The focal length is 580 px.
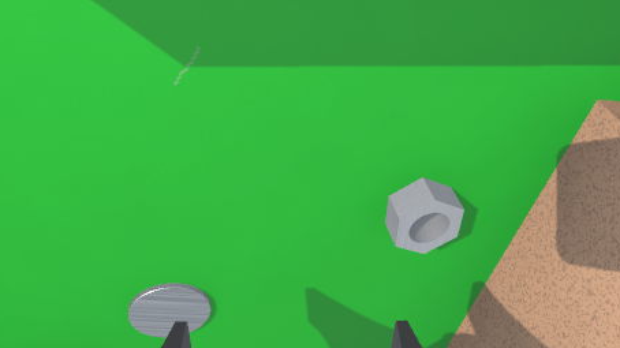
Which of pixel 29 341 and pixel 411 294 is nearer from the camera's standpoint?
pixel 29 341

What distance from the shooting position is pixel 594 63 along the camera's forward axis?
15.6 centimetres

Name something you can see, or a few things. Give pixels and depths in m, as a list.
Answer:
- coin (168, 307): 0.179 m
- box (616, 291): 0.153 m
- nut (428, 227): 0.176 m

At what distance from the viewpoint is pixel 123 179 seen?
0.147 meters

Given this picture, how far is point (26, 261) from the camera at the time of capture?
0.157 m

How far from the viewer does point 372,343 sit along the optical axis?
0.221 m

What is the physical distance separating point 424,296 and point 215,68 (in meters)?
0.119

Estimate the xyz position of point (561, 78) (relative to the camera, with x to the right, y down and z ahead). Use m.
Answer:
(0.066, -0.025, 0.156)

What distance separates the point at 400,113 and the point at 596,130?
5.6cm

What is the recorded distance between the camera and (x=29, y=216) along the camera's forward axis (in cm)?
14.8

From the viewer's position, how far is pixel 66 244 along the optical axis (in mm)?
157

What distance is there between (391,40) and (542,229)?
84 mm

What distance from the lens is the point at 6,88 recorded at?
12.5 cm

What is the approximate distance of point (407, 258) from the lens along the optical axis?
0.192 m

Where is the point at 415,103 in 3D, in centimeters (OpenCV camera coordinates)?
(2.7, -1.8, 15.1)

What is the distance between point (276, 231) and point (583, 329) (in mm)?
91
